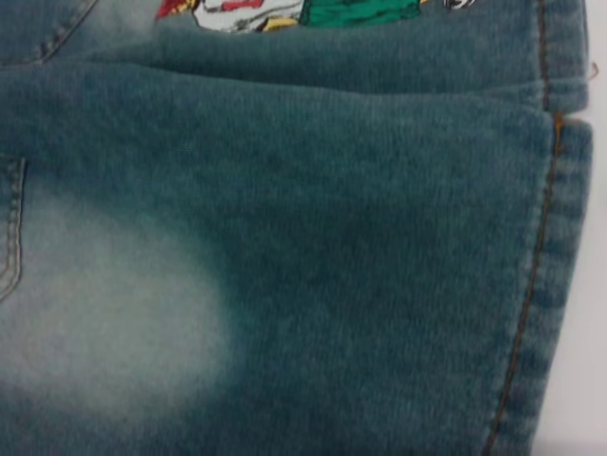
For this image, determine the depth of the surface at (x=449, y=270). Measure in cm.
About 22.7 centimetres.
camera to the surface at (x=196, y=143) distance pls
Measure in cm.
Looks like 27.0 centimetres.
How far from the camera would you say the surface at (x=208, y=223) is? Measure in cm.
I'd say 26.7 centimetres.
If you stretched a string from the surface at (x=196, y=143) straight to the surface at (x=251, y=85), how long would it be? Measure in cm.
~3.8 centimetres
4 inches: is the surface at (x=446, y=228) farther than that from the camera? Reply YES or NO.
YES
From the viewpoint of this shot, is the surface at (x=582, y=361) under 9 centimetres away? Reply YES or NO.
NO
